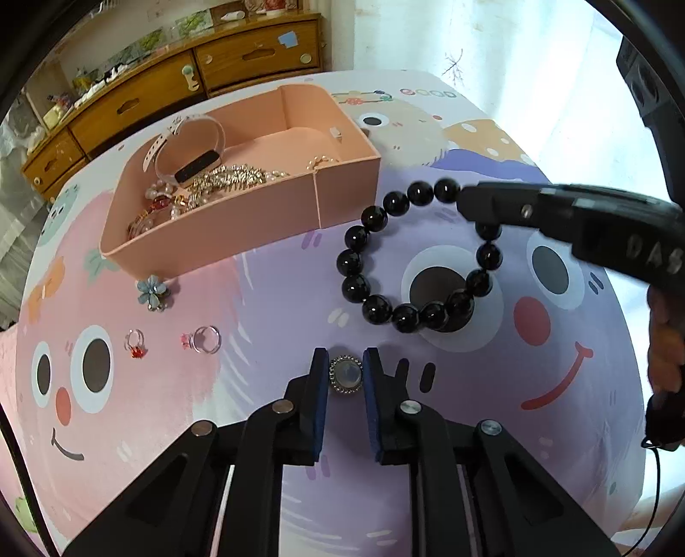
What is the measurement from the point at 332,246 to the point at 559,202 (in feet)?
0.41

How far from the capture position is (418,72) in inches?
11.88

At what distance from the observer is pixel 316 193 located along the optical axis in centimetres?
13.6

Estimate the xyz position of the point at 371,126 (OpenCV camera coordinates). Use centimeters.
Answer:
(2.9, -15.8, 21.8)

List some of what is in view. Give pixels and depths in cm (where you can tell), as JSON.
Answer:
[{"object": "round pearl brooch", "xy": [346, 375], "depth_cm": 12.7}, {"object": "pink tray", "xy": [223, 232], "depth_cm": 13.7}, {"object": "white watch band", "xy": [189, 142]}]

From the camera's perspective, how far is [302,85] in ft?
0.56

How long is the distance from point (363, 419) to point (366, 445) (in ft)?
0.05

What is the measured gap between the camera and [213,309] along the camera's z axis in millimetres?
144

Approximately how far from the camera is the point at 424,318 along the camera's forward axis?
0.13m

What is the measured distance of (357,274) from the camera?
145 mm

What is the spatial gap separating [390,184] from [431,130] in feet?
0.34

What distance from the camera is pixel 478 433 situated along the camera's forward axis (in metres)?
0.06

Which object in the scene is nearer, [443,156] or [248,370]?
[248,370]

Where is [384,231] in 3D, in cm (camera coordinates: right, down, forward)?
(2.8, -3.8, 16.5)

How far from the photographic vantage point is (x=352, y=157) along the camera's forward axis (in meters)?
0.16

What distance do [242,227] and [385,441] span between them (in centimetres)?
12.8

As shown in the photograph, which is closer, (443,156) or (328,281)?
(328,281)

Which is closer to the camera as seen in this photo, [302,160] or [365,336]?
[365,336]
